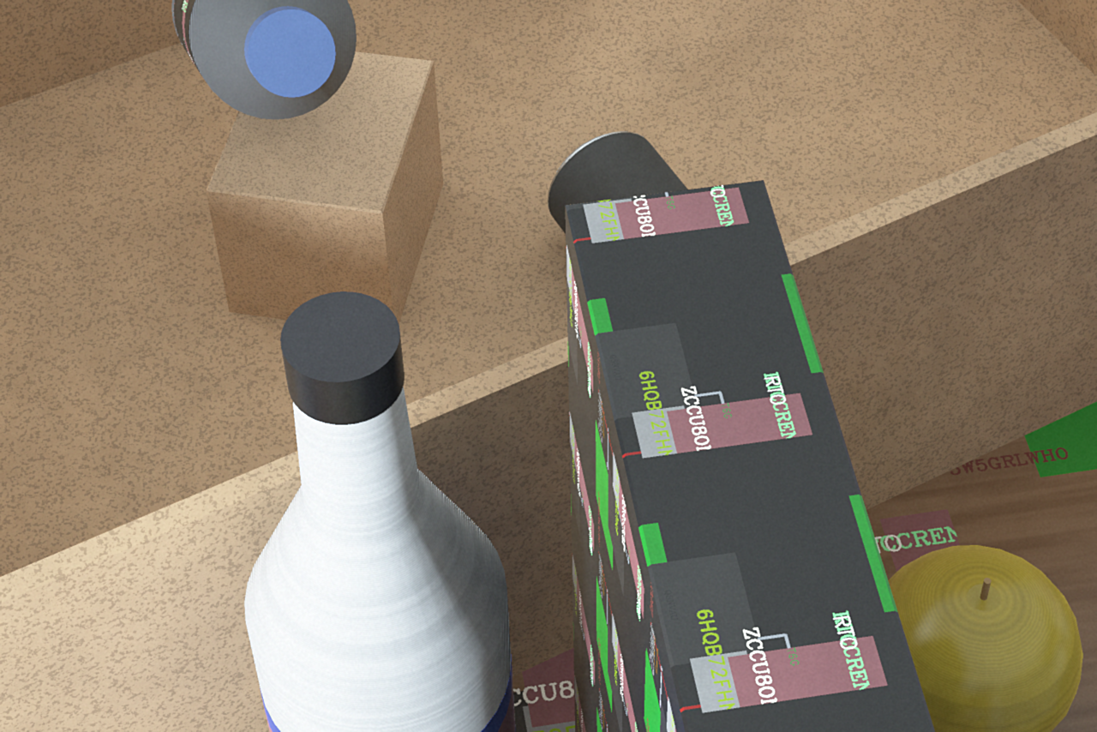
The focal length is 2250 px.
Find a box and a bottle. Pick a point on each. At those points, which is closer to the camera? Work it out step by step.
Box: at (331, 193), depth ≈ 90.6 cm
Bottle: at (269, 51), depth ≈ 76.7 cm
Depths: 76.7 < 90.6
Closer: bottle
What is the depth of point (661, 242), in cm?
58.8
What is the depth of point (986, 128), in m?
1.03
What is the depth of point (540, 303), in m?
0.97
